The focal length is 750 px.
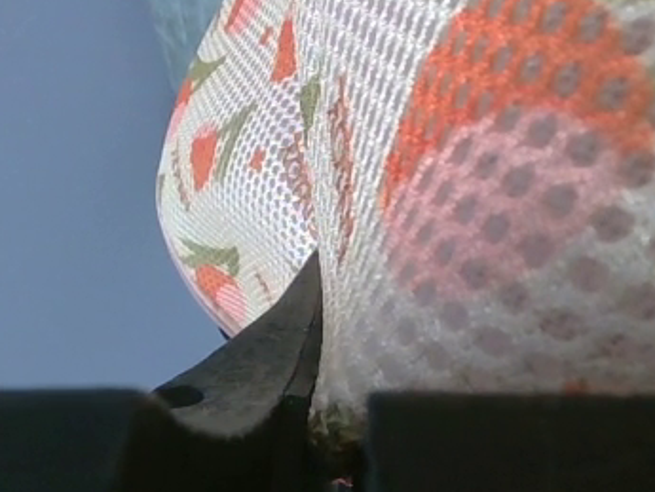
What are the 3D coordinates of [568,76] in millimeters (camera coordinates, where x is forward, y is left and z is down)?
(63, -21, -15)

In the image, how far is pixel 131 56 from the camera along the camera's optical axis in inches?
24.33

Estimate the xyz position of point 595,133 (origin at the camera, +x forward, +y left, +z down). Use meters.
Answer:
(0.061, -0.022, -0.009)

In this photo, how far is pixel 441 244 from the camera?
0.076 meters

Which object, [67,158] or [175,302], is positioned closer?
[67,158]

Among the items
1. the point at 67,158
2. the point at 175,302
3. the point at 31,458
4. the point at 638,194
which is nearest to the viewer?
the point at 31,458

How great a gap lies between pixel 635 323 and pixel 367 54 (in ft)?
0.176

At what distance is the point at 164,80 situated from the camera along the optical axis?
2.109 ft

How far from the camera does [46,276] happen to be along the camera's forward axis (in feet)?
2.248

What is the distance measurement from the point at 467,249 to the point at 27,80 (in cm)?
58.6

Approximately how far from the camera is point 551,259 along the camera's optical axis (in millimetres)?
64

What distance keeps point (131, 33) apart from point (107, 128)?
8.5cm

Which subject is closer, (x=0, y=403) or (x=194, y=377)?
(x=0, y=403)

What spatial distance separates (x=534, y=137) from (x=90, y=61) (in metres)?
0.593

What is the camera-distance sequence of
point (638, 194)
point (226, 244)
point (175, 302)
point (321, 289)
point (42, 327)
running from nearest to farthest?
point (638, 194) → point (321, 289) → point (226, 244) → point (42, 327) → point (175, 302)

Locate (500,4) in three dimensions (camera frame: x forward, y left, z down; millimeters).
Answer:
(72, -17, -24)

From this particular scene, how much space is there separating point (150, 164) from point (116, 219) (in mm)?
60

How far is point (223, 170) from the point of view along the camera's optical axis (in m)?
0.192

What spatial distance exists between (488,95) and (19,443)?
0.053 meters

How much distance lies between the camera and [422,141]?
0.082 metres

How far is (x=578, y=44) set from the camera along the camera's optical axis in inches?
2.48

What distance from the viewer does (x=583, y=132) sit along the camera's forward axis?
0.061 meters

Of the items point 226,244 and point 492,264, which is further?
point 226,244
